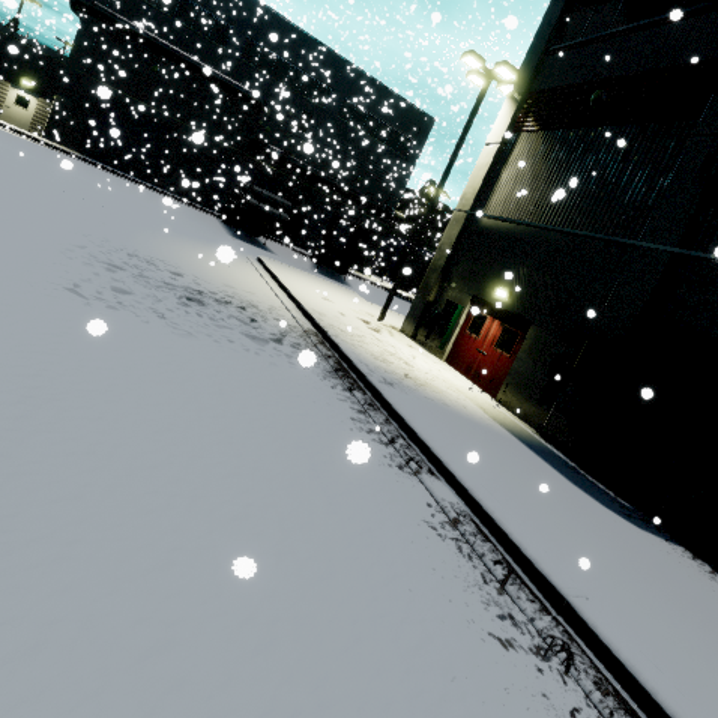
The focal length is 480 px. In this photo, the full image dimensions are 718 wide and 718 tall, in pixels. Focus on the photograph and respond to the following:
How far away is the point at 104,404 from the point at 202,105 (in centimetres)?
3612

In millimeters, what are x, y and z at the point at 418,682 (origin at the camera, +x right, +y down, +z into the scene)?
(428, 2227, 3439)

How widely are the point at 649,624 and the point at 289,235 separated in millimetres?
38757

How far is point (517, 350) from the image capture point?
12792 mm

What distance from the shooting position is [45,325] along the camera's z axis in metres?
6.50

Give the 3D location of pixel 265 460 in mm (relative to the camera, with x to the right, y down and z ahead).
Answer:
(-1000, 1096, 5479)

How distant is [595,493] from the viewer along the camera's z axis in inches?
336

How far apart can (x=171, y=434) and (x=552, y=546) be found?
177 inches

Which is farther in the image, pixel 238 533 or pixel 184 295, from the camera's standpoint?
pixel 184 295

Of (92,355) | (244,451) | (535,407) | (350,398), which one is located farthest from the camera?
(535,407)

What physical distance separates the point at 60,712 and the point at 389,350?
36.8 feet

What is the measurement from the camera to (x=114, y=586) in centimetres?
327

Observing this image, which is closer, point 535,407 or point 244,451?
point 244,451

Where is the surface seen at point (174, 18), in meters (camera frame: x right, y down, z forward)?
(-12.31, -23.04, 32.52)

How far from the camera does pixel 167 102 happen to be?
1347 inches

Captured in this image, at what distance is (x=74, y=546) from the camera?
3439mm

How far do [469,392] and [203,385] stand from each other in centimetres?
761

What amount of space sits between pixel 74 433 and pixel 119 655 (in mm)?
2308

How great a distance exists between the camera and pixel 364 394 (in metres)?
9.13

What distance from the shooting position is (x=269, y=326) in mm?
11366

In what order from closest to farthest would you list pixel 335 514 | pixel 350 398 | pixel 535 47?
pixel 335 514 → pixel 350 398 → pixel 535 47

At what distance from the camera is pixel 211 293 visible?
1203 cm
